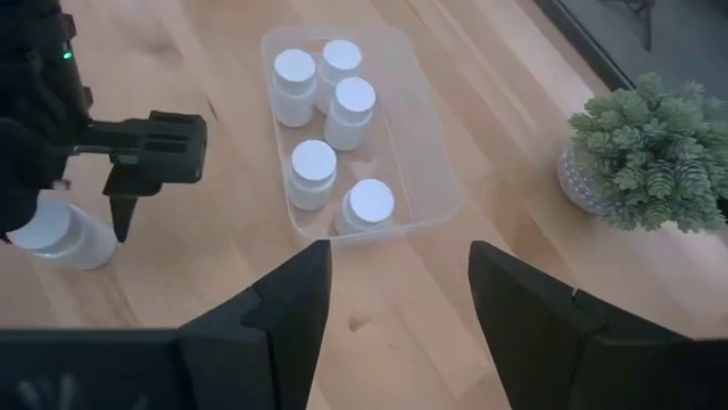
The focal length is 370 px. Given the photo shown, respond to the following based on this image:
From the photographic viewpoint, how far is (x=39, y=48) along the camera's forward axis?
0.554ft

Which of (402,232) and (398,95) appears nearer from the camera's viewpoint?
(402,232)

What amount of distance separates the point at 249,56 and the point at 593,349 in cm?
42.1

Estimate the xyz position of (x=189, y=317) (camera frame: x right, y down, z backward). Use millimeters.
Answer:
(-143, 94, -302)

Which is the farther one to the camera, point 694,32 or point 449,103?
point 694,32

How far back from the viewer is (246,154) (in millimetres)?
361

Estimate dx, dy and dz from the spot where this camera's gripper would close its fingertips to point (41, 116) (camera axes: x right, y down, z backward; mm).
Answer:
(-172, -62, -74)

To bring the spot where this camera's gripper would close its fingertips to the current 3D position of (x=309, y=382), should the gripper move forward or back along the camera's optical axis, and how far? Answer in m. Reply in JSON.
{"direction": "back", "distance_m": 0.024}

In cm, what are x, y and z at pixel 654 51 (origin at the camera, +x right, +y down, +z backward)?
(152.9, -79.3, -190.5)

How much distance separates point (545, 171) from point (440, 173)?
135 millimetres

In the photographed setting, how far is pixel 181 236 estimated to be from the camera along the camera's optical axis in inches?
12.69

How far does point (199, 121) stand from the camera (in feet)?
0.76

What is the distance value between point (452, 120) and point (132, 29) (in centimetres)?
36.1

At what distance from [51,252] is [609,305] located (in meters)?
0.32

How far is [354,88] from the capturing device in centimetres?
32.9

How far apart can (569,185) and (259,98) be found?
0.35 m

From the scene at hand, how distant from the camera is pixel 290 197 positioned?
1.144 ft

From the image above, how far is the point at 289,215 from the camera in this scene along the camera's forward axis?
0.35 metres

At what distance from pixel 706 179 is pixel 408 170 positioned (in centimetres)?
26.2

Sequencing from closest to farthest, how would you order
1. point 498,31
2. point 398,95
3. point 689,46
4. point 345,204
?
point 345,204 < point 398,95 < point 498,31 < point 689,46

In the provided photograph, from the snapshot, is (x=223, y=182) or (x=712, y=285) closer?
(x=223, y=182)

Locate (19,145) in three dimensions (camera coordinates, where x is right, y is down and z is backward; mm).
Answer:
(-169, -29, -180)

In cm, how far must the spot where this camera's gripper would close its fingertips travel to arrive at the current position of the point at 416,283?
25.4

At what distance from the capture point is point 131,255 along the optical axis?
0.31 metres

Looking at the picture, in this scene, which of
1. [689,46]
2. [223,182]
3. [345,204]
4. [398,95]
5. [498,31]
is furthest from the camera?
[689,46]

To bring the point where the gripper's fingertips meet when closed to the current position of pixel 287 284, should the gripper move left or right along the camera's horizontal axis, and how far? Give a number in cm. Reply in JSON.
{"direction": "left", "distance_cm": 2.6}

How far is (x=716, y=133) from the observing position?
328 mm
